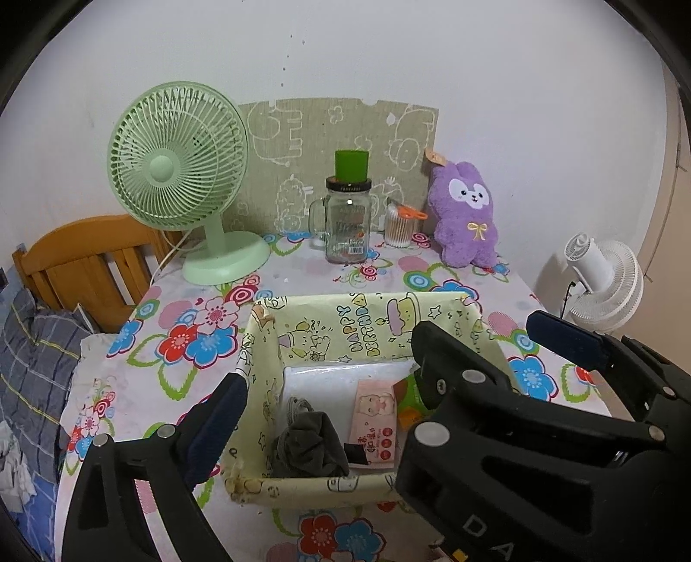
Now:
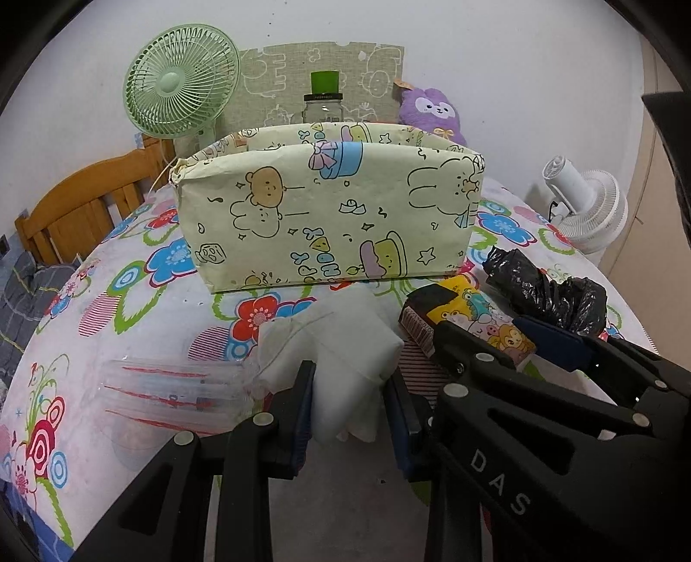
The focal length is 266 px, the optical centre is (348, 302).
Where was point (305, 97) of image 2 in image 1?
[328, 184]
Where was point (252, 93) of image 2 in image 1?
[263, 158]
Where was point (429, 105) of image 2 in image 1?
[463, 190]
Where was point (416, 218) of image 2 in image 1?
hidden
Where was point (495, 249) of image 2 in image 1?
hidden
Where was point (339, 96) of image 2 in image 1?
[368, 186]
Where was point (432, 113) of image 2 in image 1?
[467, 202]
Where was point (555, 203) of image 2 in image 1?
[573, 283]
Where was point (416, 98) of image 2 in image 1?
[450, 180]
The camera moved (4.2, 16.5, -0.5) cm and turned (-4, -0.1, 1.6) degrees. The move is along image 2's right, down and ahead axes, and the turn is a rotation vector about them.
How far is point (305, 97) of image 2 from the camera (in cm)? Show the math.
Match in image 1: (328, 184)
Lens distortion: too large to triangulate
Estimated depth: about 37.2 cm
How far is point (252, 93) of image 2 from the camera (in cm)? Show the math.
Match in image 1: (263, 158)
Lens distortion: too large to triangulate
Estimated depth: about 43.4 cm
